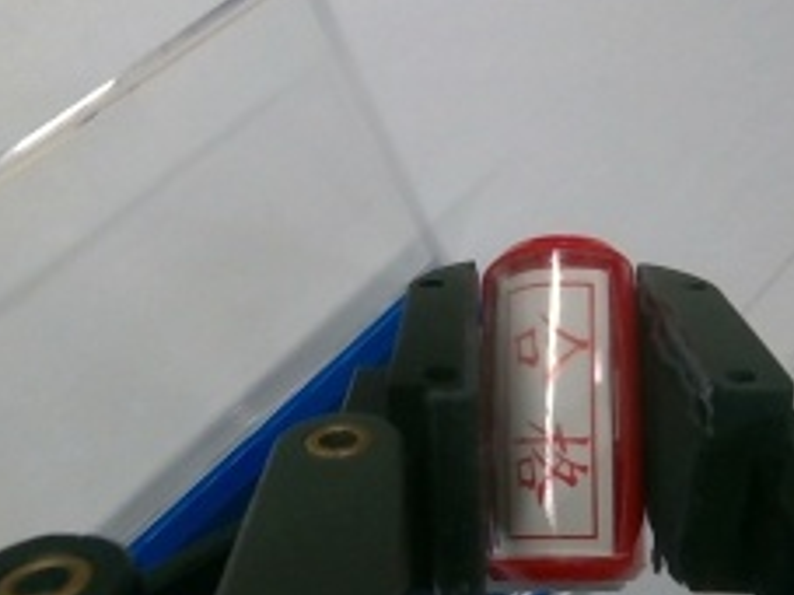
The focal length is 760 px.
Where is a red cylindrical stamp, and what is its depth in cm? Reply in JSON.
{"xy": [561, 442], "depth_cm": 10.1}
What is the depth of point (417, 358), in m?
0.090
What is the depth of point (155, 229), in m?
0.235
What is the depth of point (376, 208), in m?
0.238
